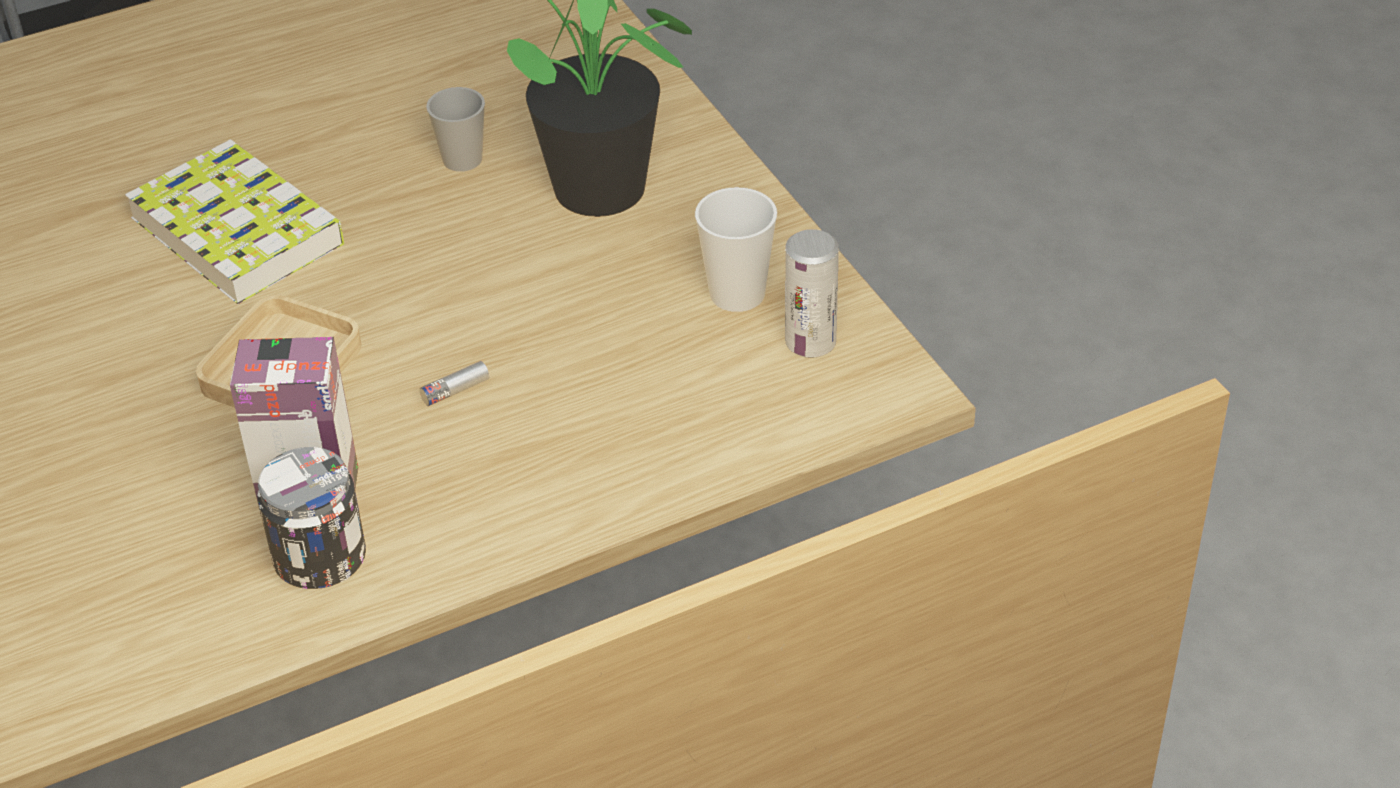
Query: How far does pixel (x=282, y=472) lie from the point of view of this shot?
Result: 2.00 meters
Query: what depth is the battery at (x=454, y=383) at
Result: 2.21 meters
Query: Can you tell me whether the box at (x=290, y=400) or the book at (x=235, y=221) is closer to the camera?
Result: the box
Query: At what distance from the camera does pixel (x=718, y=385) appear?
Result: 2.23 meters
Query: How much depth separates pixel (x=317, y=409) from pixel (x=253, y=163)?
Result: 0.45 meters
